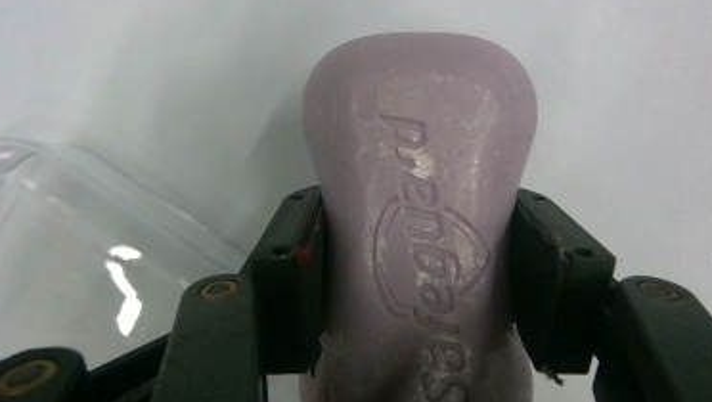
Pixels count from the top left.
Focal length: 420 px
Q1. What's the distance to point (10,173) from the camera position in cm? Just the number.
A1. 14.1

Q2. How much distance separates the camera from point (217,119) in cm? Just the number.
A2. 13.7

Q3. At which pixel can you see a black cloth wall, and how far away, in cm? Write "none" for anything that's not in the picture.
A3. none

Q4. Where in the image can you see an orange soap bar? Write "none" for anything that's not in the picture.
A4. none

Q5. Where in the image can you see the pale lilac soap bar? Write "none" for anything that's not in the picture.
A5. (420,169)

